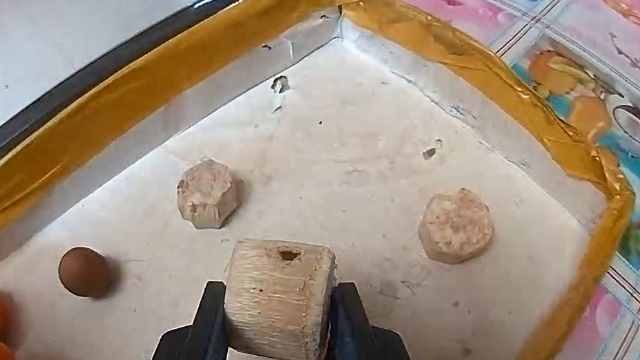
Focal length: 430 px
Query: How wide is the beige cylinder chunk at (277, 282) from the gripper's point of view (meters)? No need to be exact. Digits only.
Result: 0.03
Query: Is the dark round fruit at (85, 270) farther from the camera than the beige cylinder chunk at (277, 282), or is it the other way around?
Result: dark round fruit
